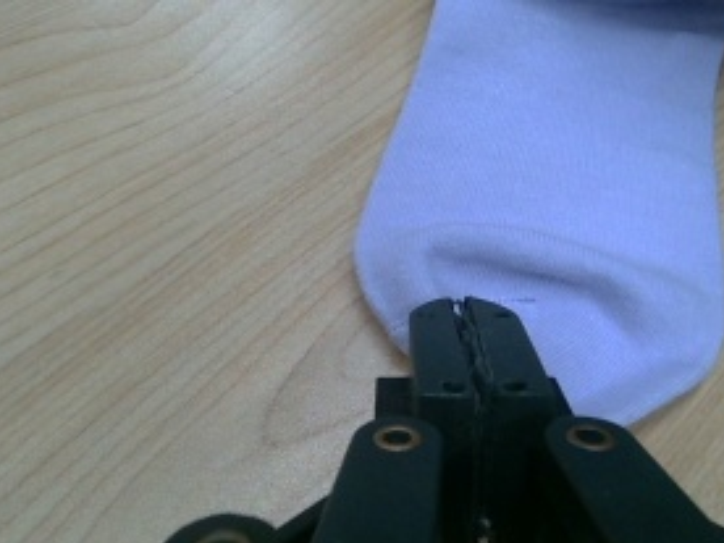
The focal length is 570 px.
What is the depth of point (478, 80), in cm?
15.1
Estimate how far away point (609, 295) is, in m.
0.111
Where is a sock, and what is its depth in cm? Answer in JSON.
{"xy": [544, 211], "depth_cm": 13.3}
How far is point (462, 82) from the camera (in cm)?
15.1
